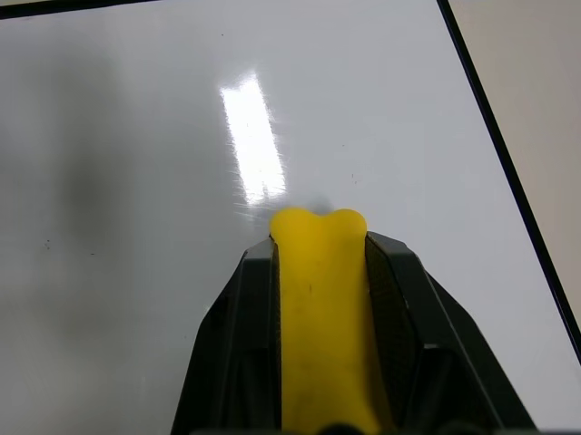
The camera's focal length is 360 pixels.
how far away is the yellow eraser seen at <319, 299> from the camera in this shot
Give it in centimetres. 8.8 cm
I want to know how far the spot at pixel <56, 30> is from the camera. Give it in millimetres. 115 mm
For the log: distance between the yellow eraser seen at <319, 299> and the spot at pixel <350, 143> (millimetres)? 62 mm
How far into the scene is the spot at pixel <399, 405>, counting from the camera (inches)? 2.7 in
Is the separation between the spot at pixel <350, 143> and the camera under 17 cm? Yes
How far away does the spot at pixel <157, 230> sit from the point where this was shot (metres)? 0.112 m
